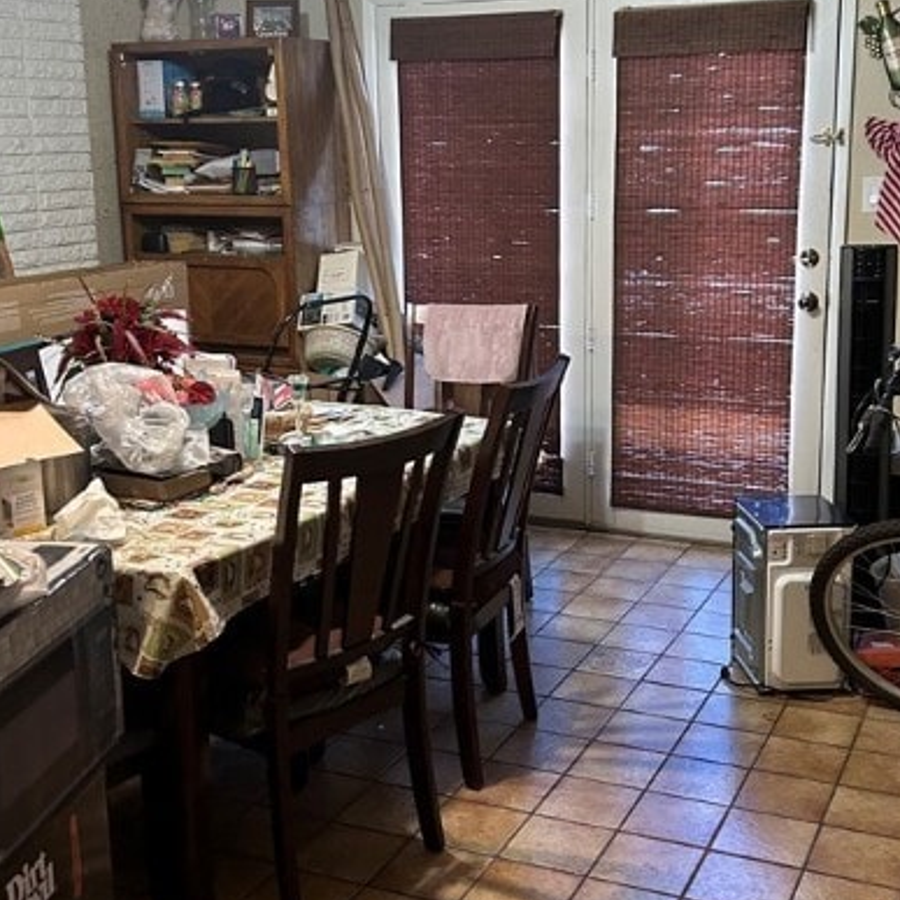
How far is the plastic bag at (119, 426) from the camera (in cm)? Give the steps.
Opposite edges: (65, 408), (185, 409)
True span ≈ 25.5 cm
Span in the image = √((185 - 65)² + (409 - 408)²) = 120 px
Focal length ≈ 1270 px
Distance from the camera = focal length × true span / span in the image = 1270 × 25.5 / 120 = 269.9 cm
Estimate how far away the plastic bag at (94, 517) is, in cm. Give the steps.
Opposite edges: (52, 526), (127, 526)
True span ≈ 14.3 cm
Span in the image = 127 - 52 = 75 px
Distance from the camera = focal length × true span / span in the image = 1270 × 14.3 / 75 = 242.1 cm
